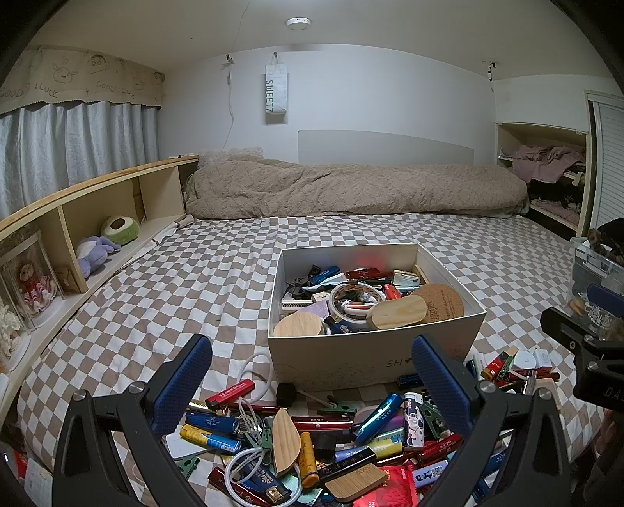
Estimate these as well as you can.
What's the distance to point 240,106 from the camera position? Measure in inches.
about 43.0 in
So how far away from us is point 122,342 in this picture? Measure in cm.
about 34.5 cm
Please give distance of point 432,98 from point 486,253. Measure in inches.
about 42.1 in
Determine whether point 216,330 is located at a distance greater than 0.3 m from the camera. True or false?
true
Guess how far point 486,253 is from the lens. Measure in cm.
about 67.9 cm
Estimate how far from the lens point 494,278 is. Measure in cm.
about 53.8 cm
